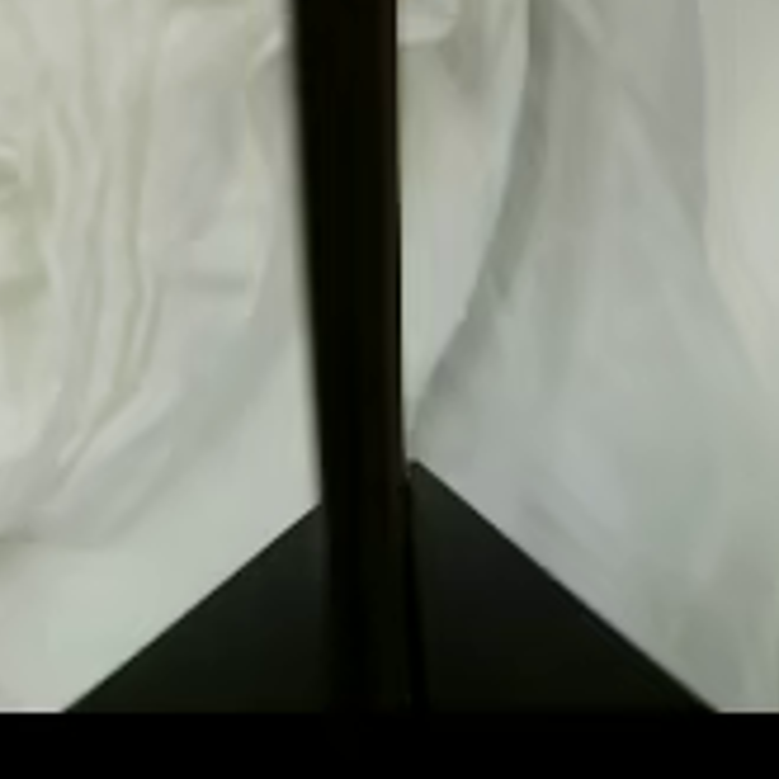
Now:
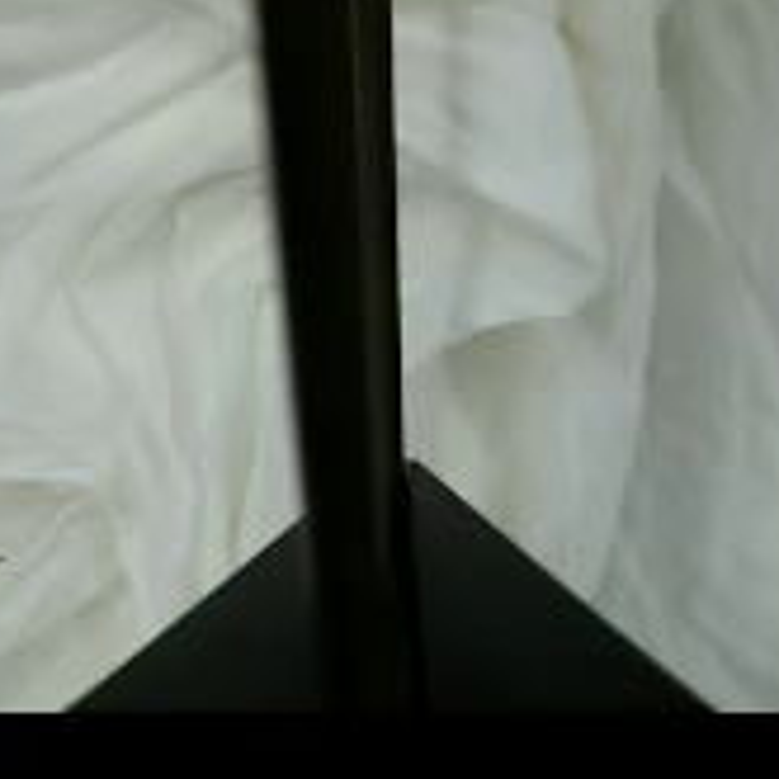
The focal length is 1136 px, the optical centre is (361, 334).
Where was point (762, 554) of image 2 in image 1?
[630, 338]
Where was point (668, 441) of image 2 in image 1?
[547, 227]
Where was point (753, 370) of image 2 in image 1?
[628, 172]
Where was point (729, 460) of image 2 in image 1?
[603, 250]
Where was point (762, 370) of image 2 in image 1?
[637, 173]
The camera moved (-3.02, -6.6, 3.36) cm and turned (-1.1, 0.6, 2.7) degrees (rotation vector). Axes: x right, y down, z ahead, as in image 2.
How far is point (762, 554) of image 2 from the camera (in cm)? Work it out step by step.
In image 1: (630, 338)
Lens distortion: small
Corrected for the turn = (630, 338) rotated by (1.1, -0.6, -2.7) degrees = (617, 304)
Disparity in y = 304 − 554 = -250 px
Pixels from centre = 304 − 334 = -30 px
Depth = (focal length × move down − pixels from centre × move ahead) ÷ disparity = (1136 × (-6.6) − (-30) × 3.36) ÷ (-250) = (-7497.6 − (-100.8)) ÷ (-250) = -7396.8 ÷ (-250) = 29.6 cm
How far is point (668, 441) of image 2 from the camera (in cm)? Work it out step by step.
In image 1: (547, 227)
Lens distortion: small
Corrected for the turn = (547, 227) rotated by (1.1, -0.6, -2.7) degrees = (529, 197)
Disparity in y = 197 − 441 = -244 px
Pixels from centre = 197 − 334 = -137 px
Depth = (focal length × move down − pixels from centre × move ahead) ÷ disparity = (1136 × (-6.6) − (-137) × 3.36) ÷ (-244) = (-7497.6 − (-460.32)) ÷ (-244) = -7037.28 ÷ (-244) = 28.8 cm
